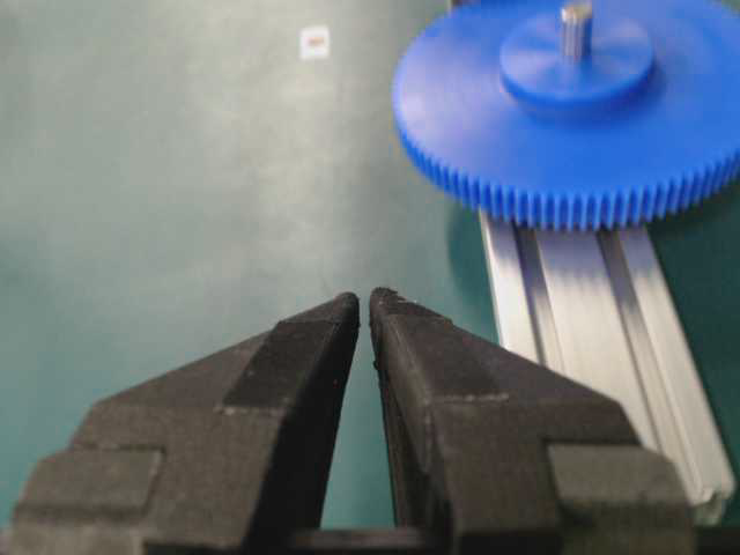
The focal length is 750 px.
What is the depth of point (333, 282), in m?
0.332
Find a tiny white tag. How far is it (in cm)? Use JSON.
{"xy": [315, 37], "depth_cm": 45.6}
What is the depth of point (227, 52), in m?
0.463
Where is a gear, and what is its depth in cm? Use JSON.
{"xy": [622, 135], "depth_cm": 28.1}
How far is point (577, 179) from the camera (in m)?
0.272
